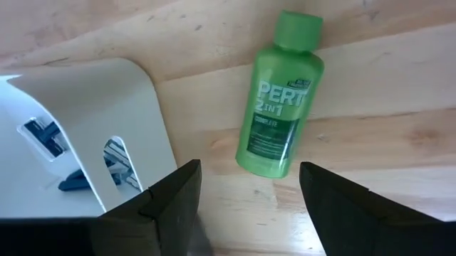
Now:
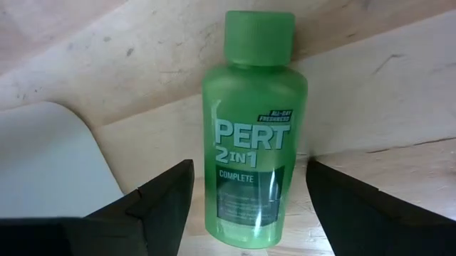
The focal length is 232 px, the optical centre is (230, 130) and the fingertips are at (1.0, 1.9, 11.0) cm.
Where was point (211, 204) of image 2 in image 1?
[244, 141]
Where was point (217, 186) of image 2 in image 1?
[251, 127]
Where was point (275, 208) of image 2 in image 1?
[288, 148]
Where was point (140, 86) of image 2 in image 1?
[200, 54]
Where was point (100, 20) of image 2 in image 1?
[181, 2]
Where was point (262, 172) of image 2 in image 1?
[284, 120]
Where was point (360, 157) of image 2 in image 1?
[352, 121]
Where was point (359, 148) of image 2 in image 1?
[352, 115]
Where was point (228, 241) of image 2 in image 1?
[250, 169]
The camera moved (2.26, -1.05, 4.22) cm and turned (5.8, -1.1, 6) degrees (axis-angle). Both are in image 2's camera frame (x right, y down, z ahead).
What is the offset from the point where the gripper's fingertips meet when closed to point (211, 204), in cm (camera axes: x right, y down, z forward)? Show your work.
Match in image 1: (244, 141)
Lens distortion: small
With the camera's turn undone = (244, 141) rotated by (-5.8, 1.1, -6) degrees = (251, 163)
Shift in y = 163 − 204 = -41 px
Pixels from centre = 163 − 130 = 33 px
Depth = (focal length × move down − pixels from centre × move ahead) / shift = (232 × (-1.05) − 33 × 4.22) / (-41) = (-243.6 − 139.26) / (-41) = -382.86 / (-41) = 9.3 cm
Right of the camera = (x − centre x) × depth / focal length = (211 − 230) × 9.3 / 232 = -0.8 cm
Down from the camera = (y − centre y) × depth / focal length = (204 − 130) × 9.3 / 232 = 3.0 cm
From the fingertips = (right, down, depth) − fingertips = (-0.8, 3.0, 9.3) − (1.0, 1.9, 11.0) = (-1.8, 1.1, -1.7) cm
If I closed now, would that point be between the fingertips? yes
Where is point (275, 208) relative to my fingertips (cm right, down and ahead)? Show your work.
Match in image 1: (288, 148)
Lens distortion: small
With the camera's turn undone = (288, 148) rotated by (-5.8, 1.1, -6) degrees = (296, 165)
Shift in y = 165 − 208 = -43 px
Pixels from centre = 165 − 130 = 35 px
Depth = (focal length × move down − pixels from centre × move ahead) / shift = (232 × (-1.05) − 35 × 4.22) / (-43) = (-243.6 − 147.7) / (-43) = -391.3 / (-43) = 9.1 cm
Right of the camera = (x − centre x) × depth / focal length = (275 − 230) × 9.1 / 232 = 1.8 cm
Down from the camera = (y − centre y) × depth / focal length = (208 − 130) × 9.1 / 232 = 3.1 cm
From the fingertips = (right, down, depth) − fingertips = (1.8, 3.1, 9.1) − (1.0, 1.9, 11.0) = (0.8, 1.2, -1.9) cm
If I closed now, would that point be between the fingertips? yes
